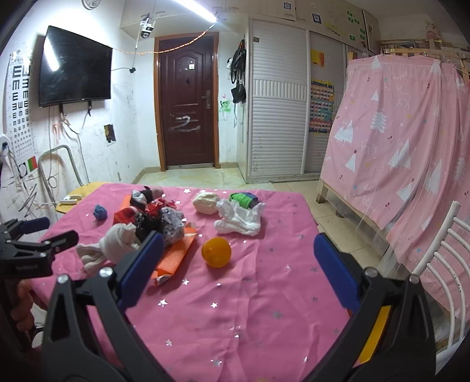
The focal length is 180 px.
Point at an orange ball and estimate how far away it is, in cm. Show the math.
Pixel: (216, 251)
Edge pixels: (204, 260), (230, 244)
Size in pixels = √((230 - 204)² + (260 - 244)²) = 31 px
Actual size ≈ 4.0 cm
Distance from the camera = focal length · actual size / size in pixels = 180 · 4.0 / 31 = 23.2 cm
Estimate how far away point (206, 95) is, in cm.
229.8
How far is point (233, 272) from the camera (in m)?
0.22
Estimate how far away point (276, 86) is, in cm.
176.8
